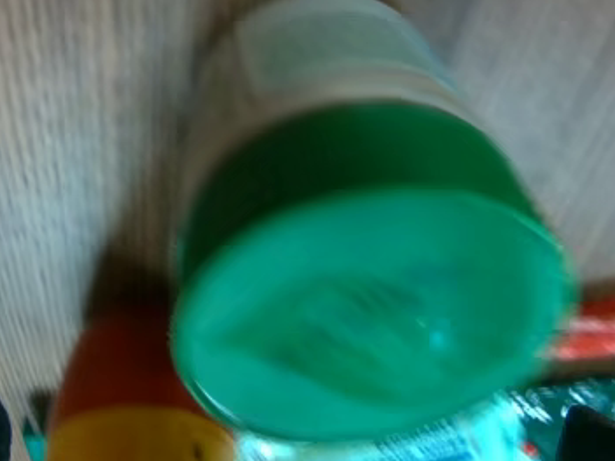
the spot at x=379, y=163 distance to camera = 0.079 meters
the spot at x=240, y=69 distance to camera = 0.116 meters
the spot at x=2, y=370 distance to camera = 0.219 meters
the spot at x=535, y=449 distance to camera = 0.269 meters
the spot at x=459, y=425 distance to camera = 0.218 meters
